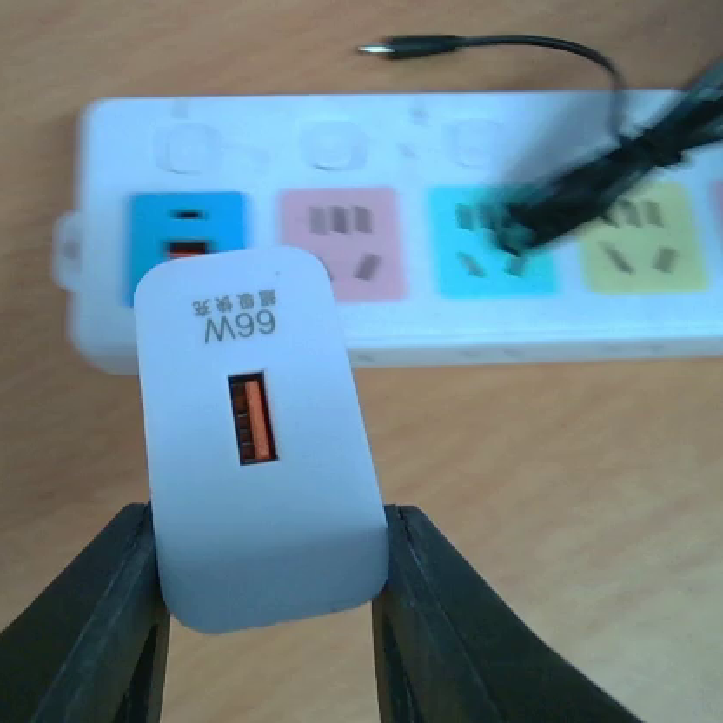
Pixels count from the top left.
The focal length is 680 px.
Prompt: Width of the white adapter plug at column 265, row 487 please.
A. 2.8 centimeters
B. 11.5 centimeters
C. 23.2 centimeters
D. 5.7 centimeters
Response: A.

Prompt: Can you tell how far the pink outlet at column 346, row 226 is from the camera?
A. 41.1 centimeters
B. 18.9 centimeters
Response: B.

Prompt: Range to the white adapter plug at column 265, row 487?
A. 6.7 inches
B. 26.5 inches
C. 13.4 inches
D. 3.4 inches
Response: D.

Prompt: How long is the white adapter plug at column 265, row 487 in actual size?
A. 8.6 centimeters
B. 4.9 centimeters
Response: B.

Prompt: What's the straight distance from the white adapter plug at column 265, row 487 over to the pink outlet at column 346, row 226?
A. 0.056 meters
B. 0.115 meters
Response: B.

